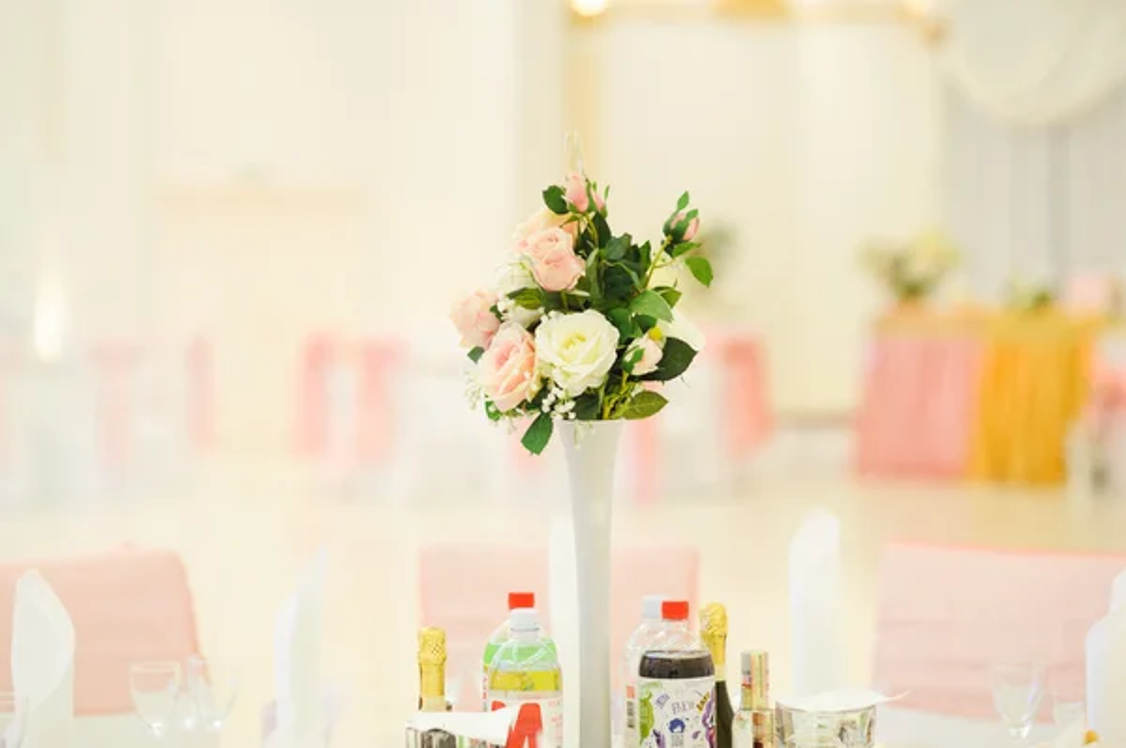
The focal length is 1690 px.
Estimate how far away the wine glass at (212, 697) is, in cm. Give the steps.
Endpoints: (209, 658), (209, 730)
True size ≈ 8.7 cm
Size in the image = 730 - 658 = 72 px
Distance from the camera = focal length · true size / size in the image = 1690 · 8.7 / 72 = 204.2 cm
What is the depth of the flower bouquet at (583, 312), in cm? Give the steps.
Endpoints: (578, 172), (578, 421)
True size ≈ 27.7 cm
Size in the image = 421 - 172 = 249 px
Distance from the camera = focal length · true size / size in the image = 1690 · 27.7 / 249 = 188.0 cm
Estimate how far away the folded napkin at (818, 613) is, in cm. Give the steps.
Endpoints: (813, 510), (817, 692)
True size ≈ 23.8 cm
Size in the image = √((817 - 813)² + (692 - 510)²) = 182 px
Distance from the camera = focal length · true size / size in the image = 1690 · 23.8 / 182 = 221.0 cm
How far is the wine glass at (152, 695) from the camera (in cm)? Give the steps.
Endpoints: (156, 660), (156, 738)
True size ≈ 9.4 cm
Size in the image = 738 - 660 = 78 px
Distance from the camera = focal length · true size / size in the image = 1690 · 9.4 / 78 = 203.7 cm
